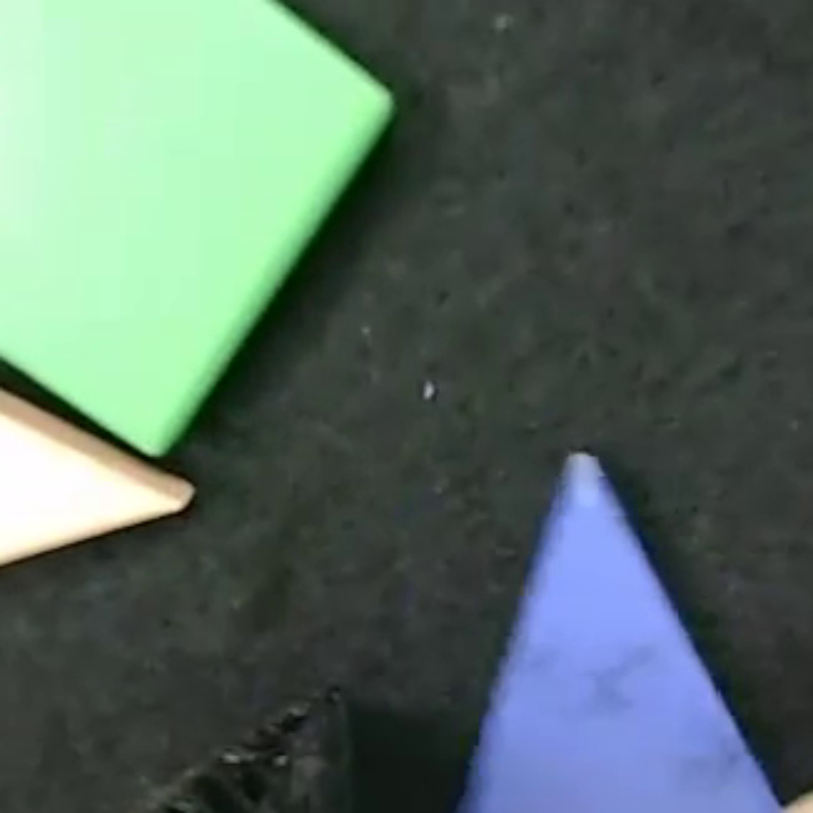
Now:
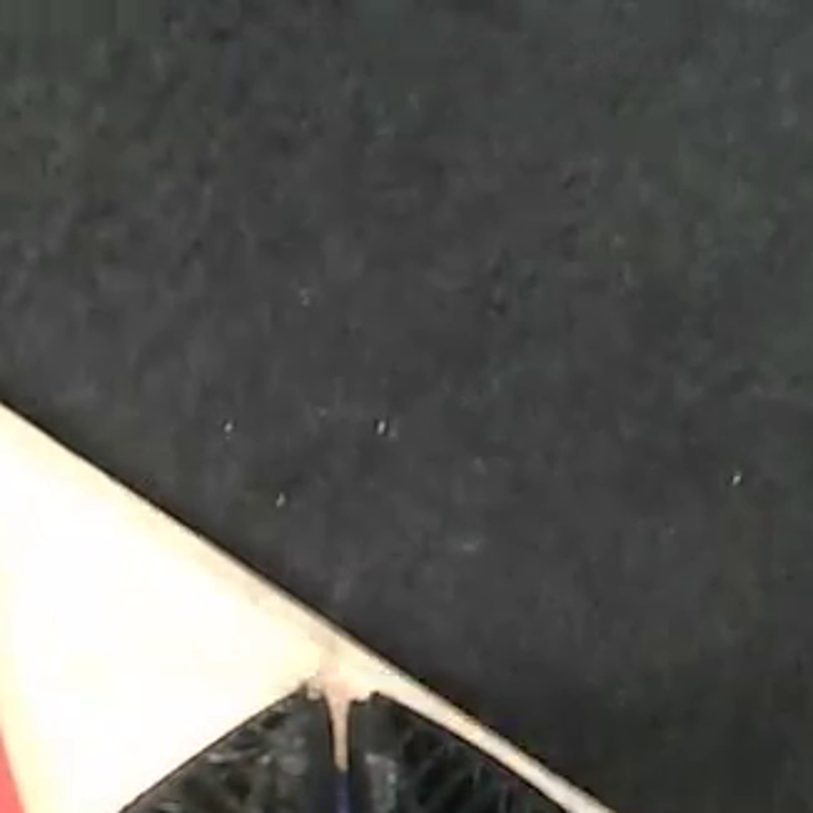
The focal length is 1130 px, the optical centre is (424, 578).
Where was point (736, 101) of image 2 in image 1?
out of view
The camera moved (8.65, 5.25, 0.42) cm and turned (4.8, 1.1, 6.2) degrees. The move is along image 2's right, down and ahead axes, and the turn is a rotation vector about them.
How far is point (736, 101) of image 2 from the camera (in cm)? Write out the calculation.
Match in image 1: out of view, so can't triangulate
Depth ~ 11.3 cm
